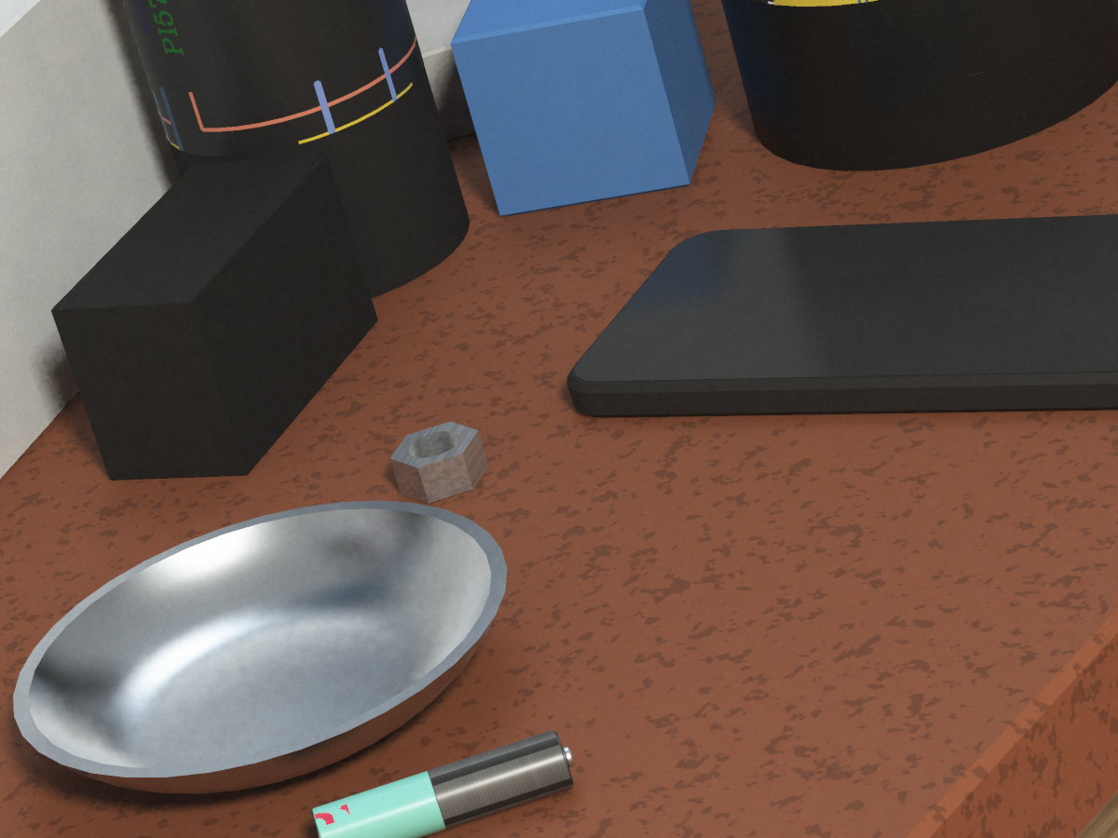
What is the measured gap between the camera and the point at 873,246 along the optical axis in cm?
84.6

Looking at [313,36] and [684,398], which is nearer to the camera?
[684,398]

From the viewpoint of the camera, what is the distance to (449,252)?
91.9cm

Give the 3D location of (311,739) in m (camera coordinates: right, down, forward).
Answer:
(-0.043, 0.055, 0.705)

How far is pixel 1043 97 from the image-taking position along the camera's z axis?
2.933ft

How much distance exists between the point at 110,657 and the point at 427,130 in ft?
0.617

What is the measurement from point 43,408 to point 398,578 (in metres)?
0.149

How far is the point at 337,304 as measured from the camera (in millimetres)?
881

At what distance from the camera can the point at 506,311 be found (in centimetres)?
88.5

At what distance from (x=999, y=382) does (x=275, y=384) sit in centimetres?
16.2

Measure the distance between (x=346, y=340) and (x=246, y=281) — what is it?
0.140ft

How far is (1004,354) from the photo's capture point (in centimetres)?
78.7

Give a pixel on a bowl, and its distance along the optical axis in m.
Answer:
(263, 647), 0.768 m

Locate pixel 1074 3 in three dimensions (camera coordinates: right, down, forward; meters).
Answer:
(0.113, -0.091, 0.894)

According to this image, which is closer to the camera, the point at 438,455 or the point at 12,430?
the point at 438,455

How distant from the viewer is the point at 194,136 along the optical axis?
2.951 feet

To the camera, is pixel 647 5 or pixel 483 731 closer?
pixel 483 731

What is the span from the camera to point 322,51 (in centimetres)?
88.5
